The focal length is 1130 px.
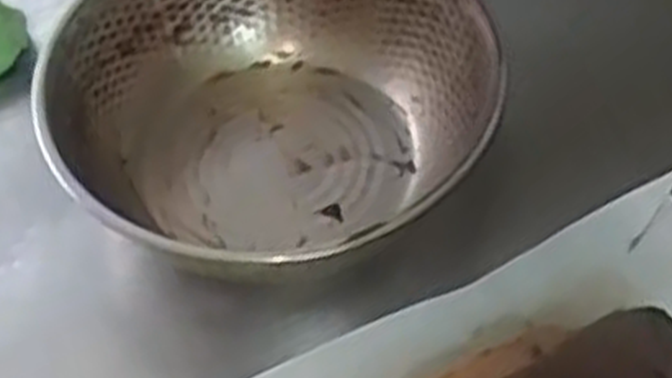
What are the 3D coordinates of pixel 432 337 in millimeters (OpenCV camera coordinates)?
(50, 77, 588)

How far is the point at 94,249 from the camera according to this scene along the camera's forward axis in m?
0.653

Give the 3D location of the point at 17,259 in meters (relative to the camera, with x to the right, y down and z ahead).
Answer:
(-0.187, 0.041, 0.655)

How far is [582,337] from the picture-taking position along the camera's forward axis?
561 mm

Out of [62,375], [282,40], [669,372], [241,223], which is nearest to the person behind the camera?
[669,372]

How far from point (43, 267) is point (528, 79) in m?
0.473

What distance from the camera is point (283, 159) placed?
0.689m

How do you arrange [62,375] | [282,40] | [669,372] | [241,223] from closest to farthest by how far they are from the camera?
[669,372] → [62,375] → [241,223] → [282,40]

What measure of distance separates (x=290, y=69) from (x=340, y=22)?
4.5 cm

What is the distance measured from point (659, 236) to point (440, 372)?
150mm

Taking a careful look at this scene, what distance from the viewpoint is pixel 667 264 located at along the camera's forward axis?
2.062 ft

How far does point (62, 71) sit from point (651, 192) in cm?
34.1

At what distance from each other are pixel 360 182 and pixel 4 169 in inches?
8.71

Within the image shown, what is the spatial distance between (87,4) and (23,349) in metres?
0.212

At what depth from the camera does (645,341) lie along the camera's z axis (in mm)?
556

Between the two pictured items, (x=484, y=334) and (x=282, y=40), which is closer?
(x=484, y=334)

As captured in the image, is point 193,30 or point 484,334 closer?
point 484,334

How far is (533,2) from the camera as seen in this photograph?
0.969 metres

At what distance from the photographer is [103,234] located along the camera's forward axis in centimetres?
65.4

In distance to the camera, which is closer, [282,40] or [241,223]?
[241,223]

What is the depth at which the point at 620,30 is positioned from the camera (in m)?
0.950

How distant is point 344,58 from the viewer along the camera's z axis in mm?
744

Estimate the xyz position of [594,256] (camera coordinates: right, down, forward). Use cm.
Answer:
(13.7, 3.6, 60.8)
